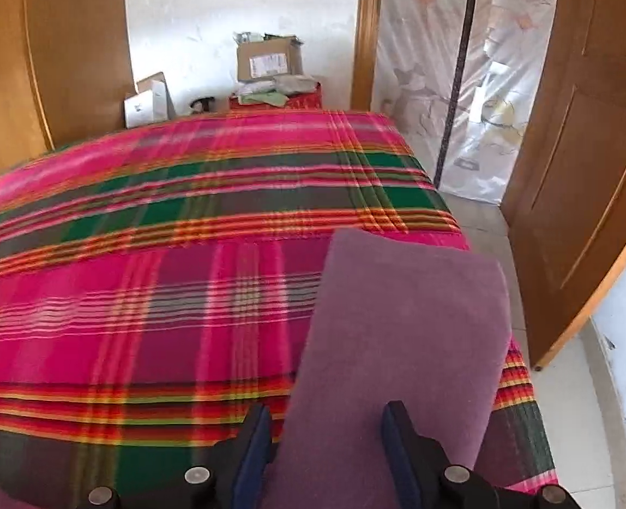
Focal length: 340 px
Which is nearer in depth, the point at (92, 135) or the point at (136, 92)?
point at (92, 135)
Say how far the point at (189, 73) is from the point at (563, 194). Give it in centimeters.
149
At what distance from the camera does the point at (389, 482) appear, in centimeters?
10
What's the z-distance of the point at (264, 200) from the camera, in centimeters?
25
